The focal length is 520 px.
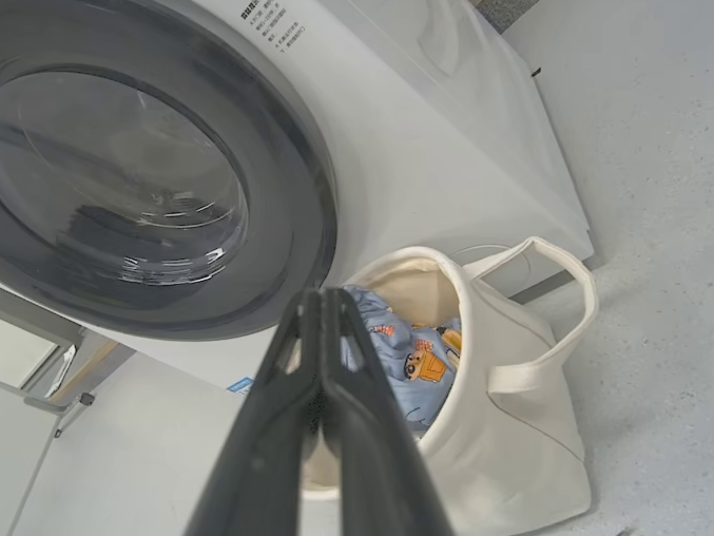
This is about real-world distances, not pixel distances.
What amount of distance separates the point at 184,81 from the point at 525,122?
0.450 meters

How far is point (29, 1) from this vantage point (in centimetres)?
36.1

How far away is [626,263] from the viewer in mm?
617

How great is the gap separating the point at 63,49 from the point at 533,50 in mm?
815

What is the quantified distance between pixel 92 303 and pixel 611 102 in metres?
0.772

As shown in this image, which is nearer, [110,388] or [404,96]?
[404,96]

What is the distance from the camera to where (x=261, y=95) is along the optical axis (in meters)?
0.414

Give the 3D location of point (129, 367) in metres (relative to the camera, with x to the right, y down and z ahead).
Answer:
(-0.876, 0.383, 1.961)

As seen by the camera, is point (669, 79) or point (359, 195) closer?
point (359, 195)

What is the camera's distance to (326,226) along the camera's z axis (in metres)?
0.524

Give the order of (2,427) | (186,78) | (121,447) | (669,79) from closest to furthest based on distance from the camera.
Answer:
(186,78) < (669,79) < (121,447) < (2,427)

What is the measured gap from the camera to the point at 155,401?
1.590m

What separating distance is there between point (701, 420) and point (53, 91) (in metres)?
0.665

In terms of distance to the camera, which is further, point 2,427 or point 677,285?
point 2,427

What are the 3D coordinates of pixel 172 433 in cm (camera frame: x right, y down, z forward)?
(-49.8, 44.3, 139.4)

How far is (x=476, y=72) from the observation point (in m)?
0.624

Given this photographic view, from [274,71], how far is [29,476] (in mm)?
2234

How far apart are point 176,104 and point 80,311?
1.200 ft

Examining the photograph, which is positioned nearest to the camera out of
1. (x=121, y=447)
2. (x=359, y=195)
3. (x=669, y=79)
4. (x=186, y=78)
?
(x=186, y=78)

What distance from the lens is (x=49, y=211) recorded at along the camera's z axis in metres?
0.613

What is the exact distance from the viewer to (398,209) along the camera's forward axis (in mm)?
565

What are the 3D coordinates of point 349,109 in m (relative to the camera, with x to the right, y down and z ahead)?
(-0.008, -0.146, 0.469)

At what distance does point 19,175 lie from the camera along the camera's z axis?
0.567 m
